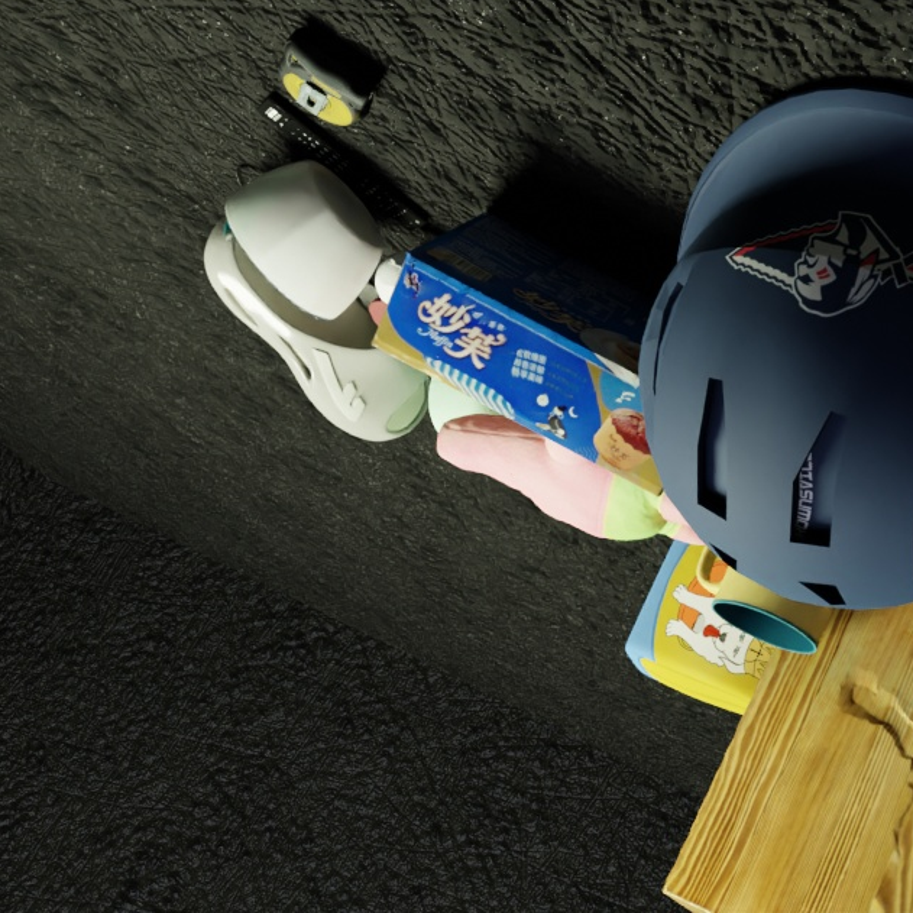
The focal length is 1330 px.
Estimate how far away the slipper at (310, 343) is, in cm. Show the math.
Opposite edges: (218, 223), (406, 435)
Actual size across the line of sight ≈ 24.3 cm
Size in pixels = √((406 - 218)² + (435 - 223)²) = 283 px
Distance from the camera = focal length × actual size / size in pixels = 1330 × 24.3 / 283 = 114.2 cm
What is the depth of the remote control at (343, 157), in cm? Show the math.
Opposite edges: (261, 102), (431, 235)
Actual size across the line of sight ≈ 15.6 cm
Size in pixels = √((431 - 261)² + (235 - 102)²) = 216 px
Distance from the camera = focal length × actual size / size in pixels = 1330 × 15.6 / 216 = 96.1 cm
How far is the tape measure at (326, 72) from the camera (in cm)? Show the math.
Opposite edges: (284, 47), (372, 97)
Actual size across the line of sight ≈ 6.4 cm
Size in pixels = √((372 - 284)² + (97 - 47)²) = 101 px
Distance from the camera = focal length × actual size / size in pixels = 1330 × 6.4 / 101 = 84.3 cm
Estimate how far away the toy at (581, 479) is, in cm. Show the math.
Opposite edges: (446, 424), (695, 545)
Actual size across the line of sight ≈ 22.1 cm
Size in pixels = √((695 - 446)² + (545 - 424)²) = 277 px
Distance from the camera = focal length × actual size / size in pixels = 1330 × 22.1 / 277 = 106.1 cm
